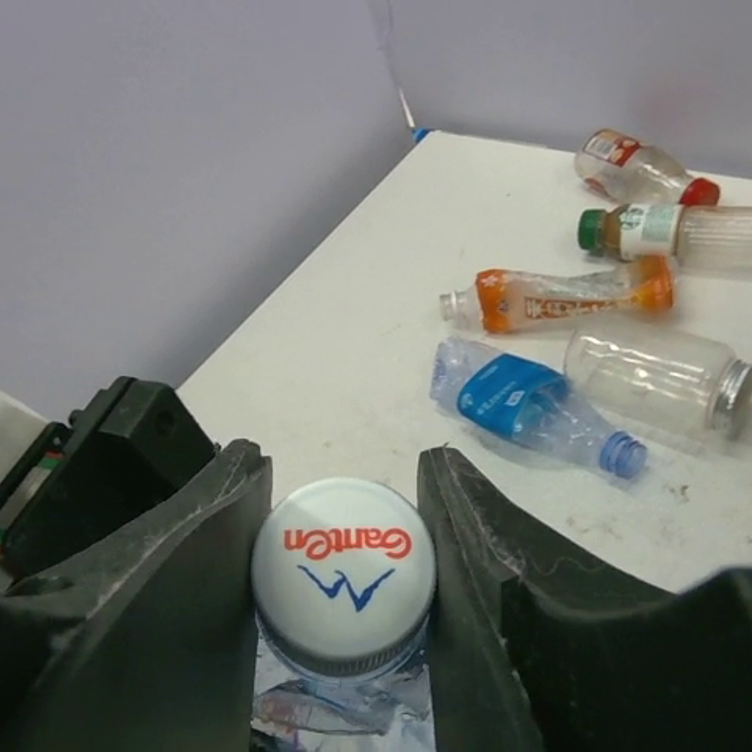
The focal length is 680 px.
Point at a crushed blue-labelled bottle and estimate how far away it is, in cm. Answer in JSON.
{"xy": [494, 387], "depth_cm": 57.1}
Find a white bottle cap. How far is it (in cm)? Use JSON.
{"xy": [342, 549], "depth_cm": 11.1}
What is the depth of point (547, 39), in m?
0.714
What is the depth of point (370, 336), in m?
0.724
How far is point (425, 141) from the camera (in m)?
0.926
